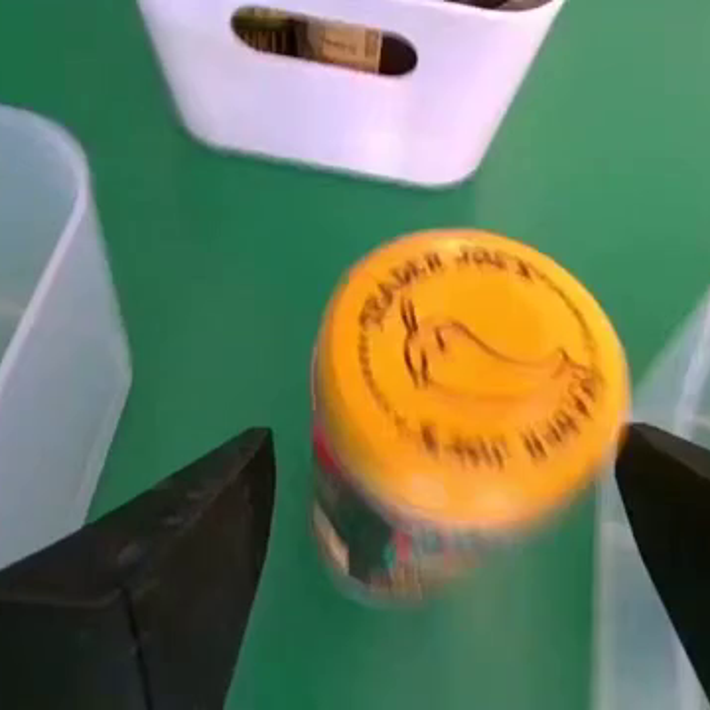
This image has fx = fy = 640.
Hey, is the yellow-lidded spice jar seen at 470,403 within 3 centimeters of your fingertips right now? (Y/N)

Y

